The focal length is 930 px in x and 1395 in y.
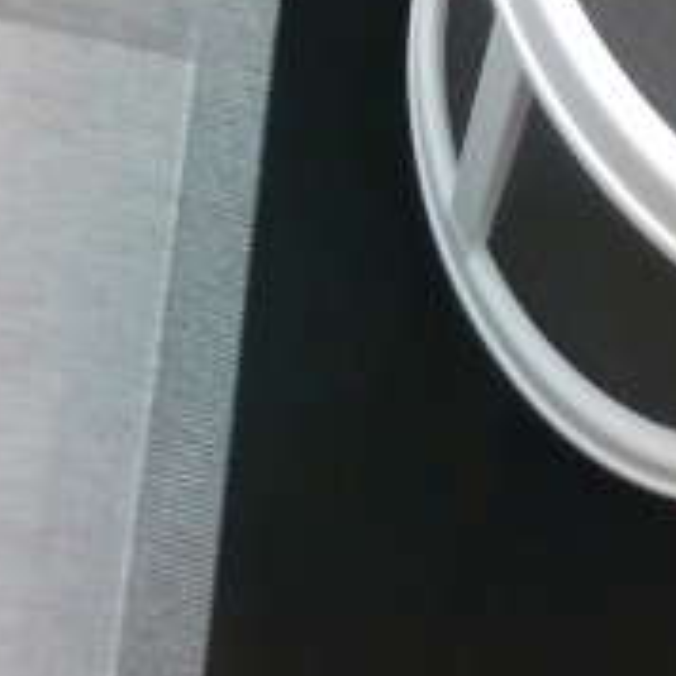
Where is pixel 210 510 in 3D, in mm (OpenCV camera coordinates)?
(-63, 57, 464)

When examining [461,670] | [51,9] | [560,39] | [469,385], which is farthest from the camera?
[51,9]

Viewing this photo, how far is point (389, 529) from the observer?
465mm

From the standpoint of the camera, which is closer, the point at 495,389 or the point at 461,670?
the point at 461,670

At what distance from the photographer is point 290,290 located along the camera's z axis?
0.491 metres

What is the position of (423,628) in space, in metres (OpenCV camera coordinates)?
(0.041, 0.094, 0.456)

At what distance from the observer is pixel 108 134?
50.6 cm

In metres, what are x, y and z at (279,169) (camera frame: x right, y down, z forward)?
(-0.032, -0.062, 0.506)

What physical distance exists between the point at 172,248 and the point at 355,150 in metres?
0.106

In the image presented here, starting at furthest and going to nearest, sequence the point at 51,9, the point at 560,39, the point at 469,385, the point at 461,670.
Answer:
the point at 51,9
the point at 469,385
the point at 461,670
the point at 560,39

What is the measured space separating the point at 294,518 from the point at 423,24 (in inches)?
7.49

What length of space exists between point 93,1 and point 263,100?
4.12 inches

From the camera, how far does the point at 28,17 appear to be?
0.520 metres

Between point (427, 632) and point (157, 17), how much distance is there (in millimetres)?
269

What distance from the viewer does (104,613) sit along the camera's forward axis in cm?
45.1

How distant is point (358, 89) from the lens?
0.519 metres

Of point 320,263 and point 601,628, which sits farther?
point 320,263

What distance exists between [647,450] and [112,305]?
27.2cm

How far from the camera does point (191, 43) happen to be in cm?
52.1

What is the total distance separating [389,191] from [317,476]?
0.113 m

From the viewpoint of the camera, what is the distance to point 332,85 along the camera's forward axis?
0.519 metres

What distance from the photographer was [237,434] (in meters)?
0.473

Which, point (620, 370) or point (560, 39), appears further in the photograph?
point (620, 370)
